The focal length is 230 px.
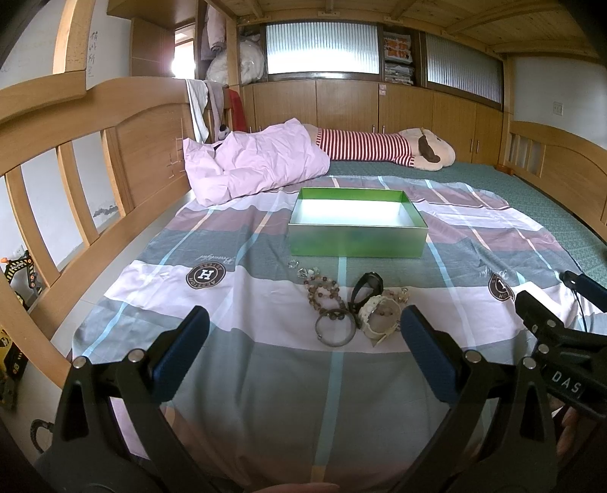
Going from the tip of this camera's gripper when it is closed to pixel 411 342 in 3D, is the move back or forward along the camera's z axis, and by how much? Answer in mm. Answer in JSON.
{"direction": "back", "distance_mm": 37}

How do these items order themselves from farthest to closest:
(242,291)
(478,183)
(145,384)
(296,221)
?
(478,183) > (296,221) > (242,291) > (145,384)

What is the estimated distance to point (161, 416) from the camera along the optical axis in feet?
0.14

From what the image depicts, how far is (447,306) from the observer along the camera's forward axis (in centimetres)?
32.1

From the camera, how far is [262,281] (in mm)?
402

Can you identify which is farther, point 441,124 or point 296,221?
point 441,124

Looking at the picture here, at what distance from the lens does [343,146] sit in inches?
44.17

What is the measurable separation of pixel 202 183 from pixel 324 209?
39.1 cm

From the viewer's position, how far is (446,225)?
505 millimetres

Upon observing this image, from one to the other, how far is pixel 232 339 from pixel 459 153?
172.0cm

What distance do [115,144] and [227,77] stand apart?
1.02m

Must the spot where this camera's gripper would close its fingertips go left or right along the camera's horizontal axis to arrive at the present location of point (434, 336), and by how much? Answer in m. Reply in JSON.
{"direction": "right", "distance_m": 0.054}

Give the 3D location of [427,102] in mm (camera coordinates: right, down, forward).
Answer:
(789, -880, 1145)

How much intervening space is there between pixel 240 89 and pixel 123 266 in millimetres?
1200

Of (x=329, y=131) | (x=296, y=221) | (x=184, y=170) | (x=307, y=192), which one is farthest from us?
(x=329, y=131)

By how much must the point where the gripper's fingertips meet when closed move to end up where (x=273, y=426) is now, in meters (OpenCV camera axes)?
(-0.032, 0.167, 0.061)

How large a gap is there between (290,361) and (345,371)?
70mm

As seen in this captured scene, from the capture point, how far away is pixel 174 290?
1.240ft

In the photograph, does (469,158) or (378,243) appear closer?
(378,243)

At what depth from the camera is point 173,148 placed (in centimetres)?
65.2

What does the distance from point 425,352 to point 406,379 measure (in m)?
0.21

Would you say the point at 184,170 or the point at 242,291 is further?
the point at 184,170

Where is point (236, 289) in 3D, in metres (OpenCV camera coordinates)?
(-0.111, 0.080, 0.369)

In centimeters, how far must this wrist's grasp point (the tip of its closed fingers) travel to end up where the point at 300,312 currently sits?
22.3

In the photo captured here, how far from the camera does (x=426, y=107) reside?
116.3 cm

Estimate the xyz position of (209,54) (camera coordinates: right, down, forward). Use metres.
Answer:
(-0.603, -1.191, 1.044)

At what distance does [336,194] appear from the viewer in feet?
1.95
